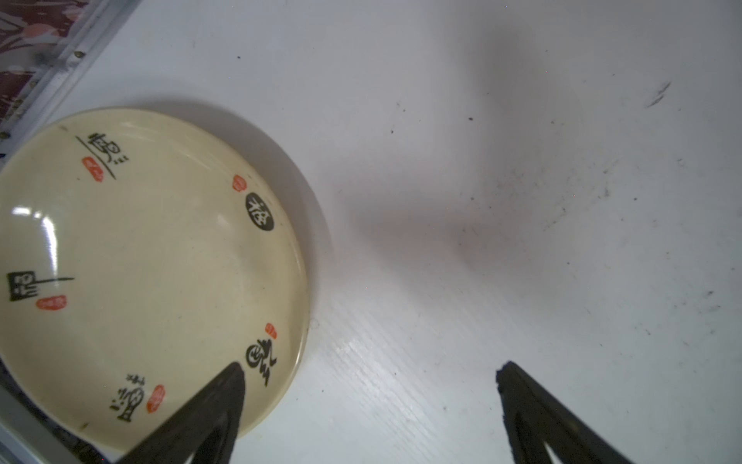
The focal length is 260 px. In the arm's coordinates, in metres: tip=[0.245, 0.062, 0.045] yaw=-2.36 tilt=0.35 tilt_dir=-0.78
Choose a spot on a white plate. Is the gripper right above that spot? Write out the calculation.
White plate: at (153, 265)
Spot straight below the gripper: (369, 324)
Error right in the picture ≈ -0.110 m
Error up in the picture ≈ 0.027 m
Picture right, in the arm's axes = (cos(yaw), sin(yaw)) = (cos(-2.36), sin(-2.36)) = (-0.710, -0.704)
Picture up, in the arm's axes = (-sin(yaw), cos(yaw)) = (0.704, -0.710)
Move = error right · picture right + error up · picture up = -0.110 · (-0.710, -0.704) + 0.027 · (0.704, -0.710) = (0.097, 0.058) m
New position = tip + move = (0.245, 0.062) + (0.097, 0.058) = (0.342, 0.120) m
Length of the move = √(0.097² + 0.058²) = 0.113 m
Lined up (within 0.02 m)? 0.113 ≥ 0.02, so no
